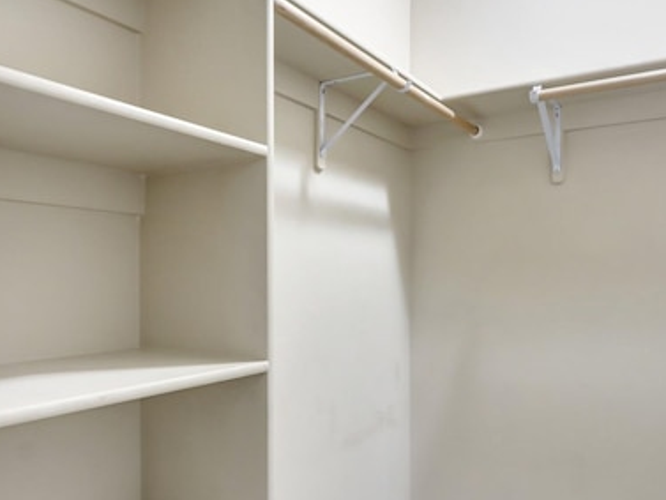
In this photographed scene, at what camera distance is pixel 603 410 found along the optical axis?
5.90ft

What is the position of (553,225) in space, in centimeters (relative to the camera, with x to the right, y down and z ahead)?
(87, -10, 194)

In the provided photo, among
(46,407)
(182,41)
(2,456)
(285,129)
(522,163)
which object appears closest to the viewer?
(46,407)

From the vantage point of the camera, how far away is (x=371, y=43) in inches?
82.7

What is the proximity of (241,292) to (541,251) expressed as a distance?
133 cm

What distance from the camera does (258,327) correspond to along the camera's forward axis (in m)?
1.07

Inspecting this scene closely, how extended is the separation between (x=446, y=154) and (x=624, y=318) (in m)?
0.99

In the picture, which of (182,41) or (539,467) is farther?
(539,467)

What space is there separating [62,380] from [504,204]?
1.67 metres

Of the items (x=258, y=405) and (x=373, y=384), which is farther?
(x=373, y=384)

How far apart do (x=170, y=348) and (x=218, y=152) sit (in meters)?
0.46

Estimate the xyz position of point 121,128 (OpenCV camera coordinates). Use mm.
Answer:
(-345, -201, 934)

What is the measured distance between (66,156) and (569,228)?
1640 mm

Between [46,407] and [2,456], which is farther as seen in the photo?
[2,456]

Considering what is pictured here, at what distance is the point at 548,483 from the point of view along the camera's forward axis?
74.8 inches

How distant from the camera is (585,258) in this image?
1862 mm

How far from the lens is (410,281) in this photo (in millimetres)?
2292

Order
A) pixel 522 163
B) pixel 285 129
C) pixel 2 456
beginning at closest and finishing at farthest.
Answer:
pixel 2 456 < pixel 285 129 < pixel 522 163

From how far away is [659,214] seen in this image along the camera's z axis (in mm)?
1728

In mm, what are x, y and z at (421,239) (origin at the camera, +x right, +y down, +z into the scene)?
(403, -45, 2279)

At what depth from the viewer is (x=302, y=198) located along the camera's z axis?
1755mm

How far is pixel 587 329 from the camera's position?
6.07 feet

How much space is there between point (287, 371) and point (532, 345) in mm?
985
